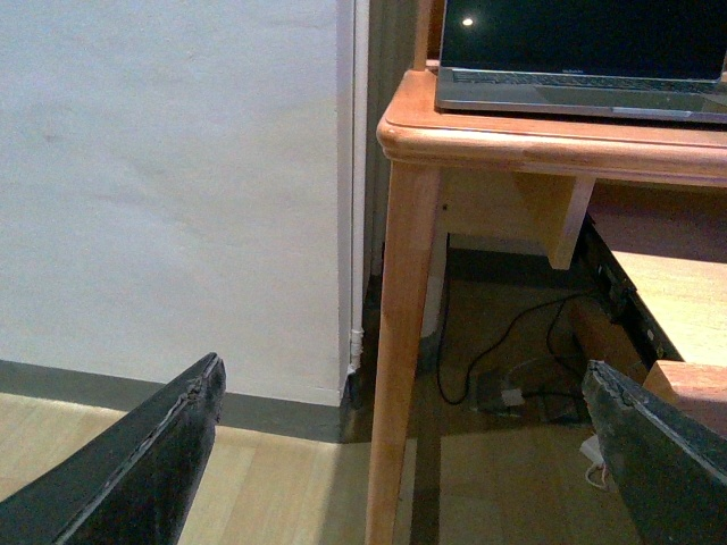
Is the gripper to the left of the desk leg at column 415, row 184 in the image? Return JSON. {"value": true}
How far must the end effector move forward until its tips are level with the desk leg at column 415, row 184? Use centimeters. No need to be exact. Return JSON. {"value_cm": 26}
